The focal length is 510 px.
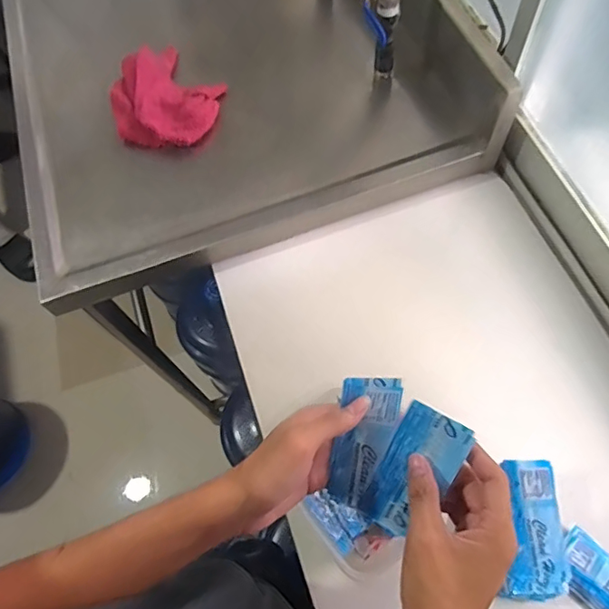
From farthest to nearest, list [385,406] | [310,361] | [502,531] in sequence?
[310,361]
[385,406]
[502,531]

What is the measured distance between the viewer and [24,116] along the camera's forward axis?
2.496 ft

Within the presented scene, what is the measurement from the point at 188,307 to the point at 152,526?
33.32 inches

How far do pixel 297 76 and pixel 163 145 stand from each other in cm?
31.8

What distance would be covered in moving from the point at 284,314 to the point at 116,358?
1.06m

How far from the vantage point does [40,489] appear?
134.6 cm

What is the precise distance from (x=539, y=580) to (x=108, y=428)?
136.5 cm

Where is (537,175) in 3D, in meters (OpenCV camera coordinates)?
(0.300, -0.166, 0.651)

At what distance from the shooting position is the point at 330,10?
869 millimetres

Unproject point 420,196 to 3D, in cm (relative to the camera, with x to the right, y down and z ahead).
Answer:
(15.7, -14.6, 68.5)

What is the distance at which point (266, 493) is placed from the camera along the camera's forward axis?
0.34 m

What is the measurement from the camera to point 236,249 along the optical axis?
2.188 feet

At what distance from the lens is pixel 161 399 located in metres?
1.62

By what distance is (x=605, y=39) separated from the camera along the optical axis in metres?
0.48

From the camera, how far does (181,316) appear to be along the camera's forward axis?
1.17 meters

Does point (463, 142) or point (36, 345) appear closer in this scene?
point (463, 142)

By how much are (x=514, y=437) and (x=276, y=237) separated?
37.3 centimetres

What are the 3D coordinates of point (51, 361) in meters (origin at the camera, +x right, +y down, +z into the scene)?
(-0.765, 0.171, 1.528)

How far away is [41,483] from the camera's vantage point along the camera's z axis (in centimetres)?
135.5

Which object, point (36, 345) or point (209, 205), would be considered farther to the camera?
point (36, 345)

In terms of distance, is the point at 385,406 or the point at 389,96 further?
the point at 389,96

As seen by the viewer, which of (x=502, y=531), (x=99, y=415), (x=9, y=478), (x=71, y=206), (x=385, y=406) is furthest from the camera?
(x=99, y=415)

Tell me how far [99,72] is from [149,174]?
206mm
